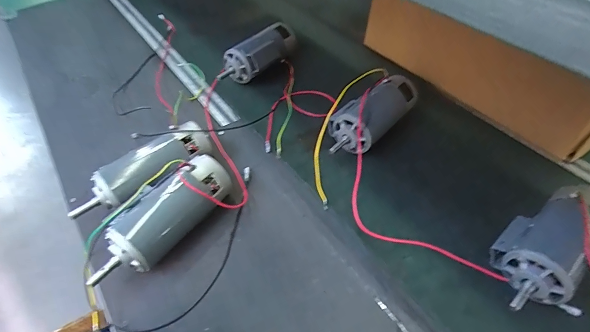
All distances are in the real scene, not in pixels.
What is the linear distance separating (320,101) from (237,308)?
517 mm

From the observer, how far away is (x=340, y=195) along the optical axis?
0.605m

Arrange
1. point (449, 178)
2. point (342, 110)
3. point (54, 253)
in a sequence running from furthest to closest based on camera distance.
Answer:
point (54, 253)
point (342, 110)
point (449, 178)

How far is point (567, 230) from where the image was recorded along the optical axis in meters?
0.488

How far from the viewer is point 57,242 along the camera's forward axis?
5.476ft

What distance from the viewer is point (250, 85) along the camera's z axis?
2.761 feet

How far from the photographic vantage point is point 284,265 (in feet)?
1.681

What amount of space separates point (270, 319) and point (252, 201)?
0.194 m

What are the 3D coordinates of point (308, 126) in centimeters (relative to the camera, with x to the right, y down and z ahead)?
(2.9, -8.2, 74.0)

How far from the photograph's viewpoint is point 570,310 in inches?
18.55

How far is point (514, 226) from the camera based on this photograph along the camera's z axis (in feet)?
1.683

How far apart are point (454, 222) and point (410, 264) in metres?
0.122

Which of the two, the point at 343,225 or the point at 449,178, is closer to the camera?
the point at 343,225

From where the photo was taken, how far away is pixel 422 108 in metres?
0.684

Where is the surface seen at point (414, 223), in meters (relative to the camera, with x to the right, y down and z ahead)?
(0.193, 0.092, 0.570)

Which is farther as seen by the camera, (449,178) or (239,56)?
(239,56)

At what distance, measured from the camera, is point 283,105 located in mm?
767

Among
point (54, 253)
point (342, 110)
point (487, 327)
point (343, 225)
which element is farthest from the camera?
point (54, 253)

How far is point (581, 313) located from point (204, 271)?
51.5 cm

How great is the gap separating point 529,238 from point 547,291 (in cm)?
7.6

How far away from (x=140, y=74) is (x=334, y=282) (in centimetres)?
68.2

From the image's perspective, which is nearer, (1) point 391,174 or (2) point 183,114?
(1) point 391,174

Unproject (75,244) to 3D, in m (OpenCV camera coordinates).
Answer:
(-1.036, 0.372, 1.671)
